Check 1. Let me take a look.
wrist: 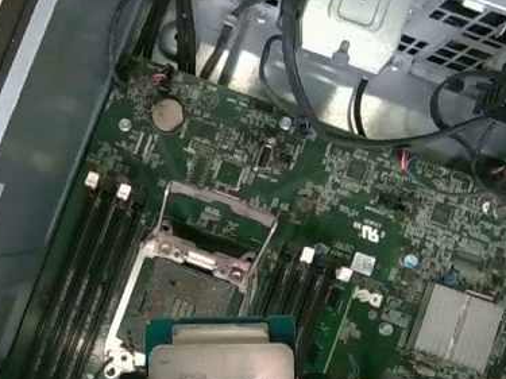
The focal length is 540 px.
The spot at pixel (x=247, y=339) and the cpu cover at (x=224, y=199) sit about 17.5 cm from each other.
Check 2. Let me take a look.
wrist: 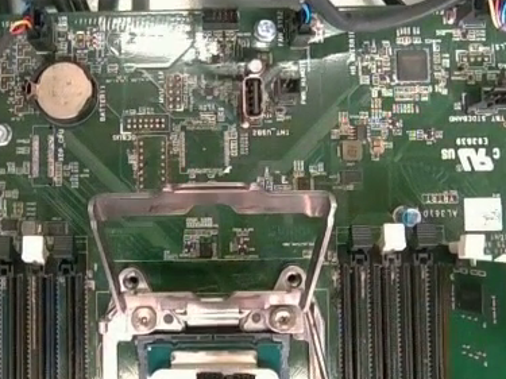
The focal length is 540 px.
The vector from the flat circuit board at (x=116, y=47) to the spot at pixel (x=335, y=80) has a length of 7.8 cm.
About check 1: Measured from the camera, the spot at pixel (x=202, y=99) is 33.7 cm away.
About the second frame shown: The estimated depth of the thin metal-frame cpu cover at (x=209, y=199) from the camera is 18.2 cm.
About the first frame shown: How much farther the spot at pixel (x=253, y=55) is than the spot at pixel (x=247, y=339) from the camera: 19.4 cm.
